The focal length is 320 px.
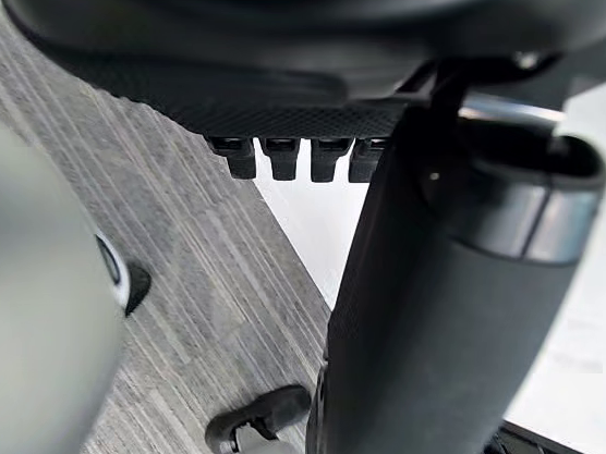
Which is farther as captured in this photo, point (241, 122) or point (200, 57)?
point (241, 122)

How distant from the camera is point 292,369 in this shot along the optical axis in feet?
2.010

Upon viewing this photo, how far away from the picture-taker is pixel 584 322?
231mm

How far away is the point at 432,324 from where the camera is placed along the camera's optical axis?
0.047 m

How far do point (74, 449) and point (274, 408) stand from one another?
41.7 cm

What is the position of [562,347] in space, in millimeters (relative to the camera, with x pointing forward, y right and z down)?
(257, 207, 96)

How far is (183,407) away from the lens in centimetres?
54.2

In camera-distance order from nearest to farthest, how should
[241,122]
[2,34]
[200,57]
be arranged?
1. [200,57]
2. [241,122]
3. [2,34]

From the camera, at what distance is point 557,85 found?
0.048 metres

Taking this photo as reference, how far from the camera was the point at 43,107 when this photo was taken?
51.0 cm

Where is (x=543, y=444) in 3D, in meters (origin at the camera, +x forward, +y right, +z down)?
(0.339, 0.256, 0.232)

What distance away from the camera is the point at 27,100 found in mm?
503

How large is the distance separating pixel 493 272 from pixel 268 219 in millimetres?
591

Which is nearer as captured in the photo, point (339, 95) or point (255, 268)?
point (339, 95)

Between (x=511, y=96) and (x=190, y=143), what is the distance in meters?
0.602

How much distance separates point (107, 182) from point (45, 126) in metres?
0.119

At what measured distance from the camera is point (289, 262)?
24.92 inches

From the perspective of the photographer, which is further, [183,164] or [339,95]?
[183,164]

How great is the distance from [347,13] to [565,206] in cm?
3.7

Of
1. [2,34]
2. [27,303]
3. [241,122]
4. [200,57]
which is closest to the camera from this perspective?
[200,57]

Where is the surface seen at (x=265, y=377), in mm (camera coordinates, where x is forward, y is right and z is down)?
(594, -68, 275)

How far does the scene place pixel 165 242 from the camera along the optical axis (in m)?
0.557

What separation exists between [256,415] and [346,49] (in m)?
0.604
